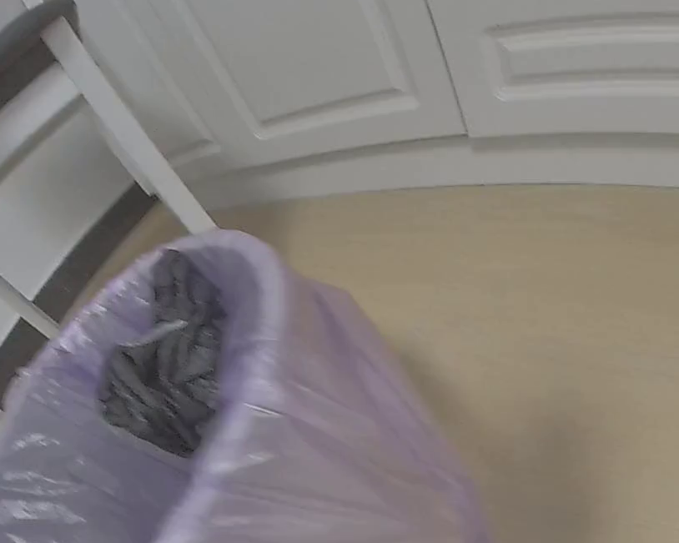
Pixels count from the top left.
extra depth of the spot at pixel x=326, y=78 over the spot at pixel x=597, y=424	30 cm
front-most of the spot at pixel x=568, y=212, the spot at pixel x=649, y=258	The spot at pixel x=649, y=258
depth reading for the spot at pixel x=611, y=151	45 cm
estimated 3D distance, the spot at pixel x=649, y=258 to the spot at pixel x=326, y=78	46 cm
